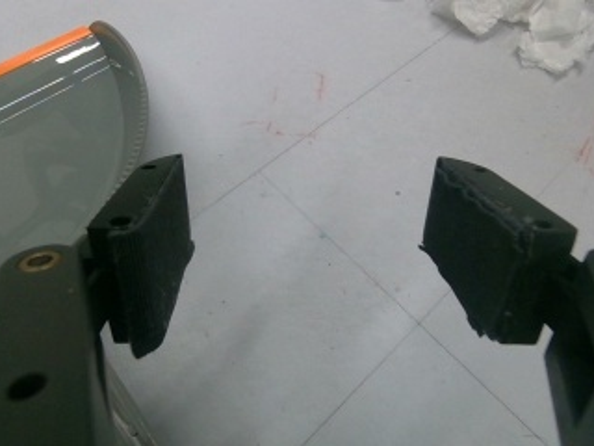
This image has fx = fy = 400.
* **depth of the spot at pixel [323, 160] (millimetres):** 188
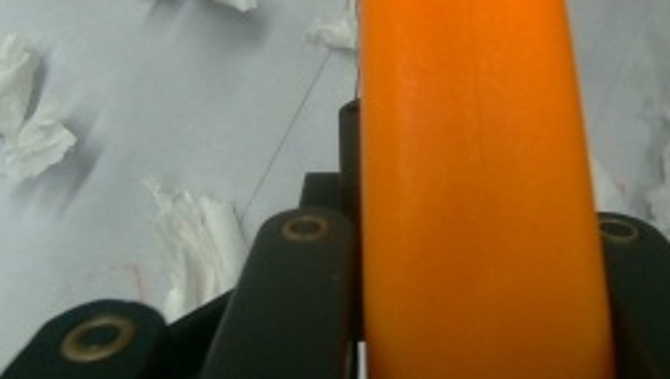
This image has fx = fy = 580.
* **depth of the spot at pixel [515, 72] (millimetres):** 75
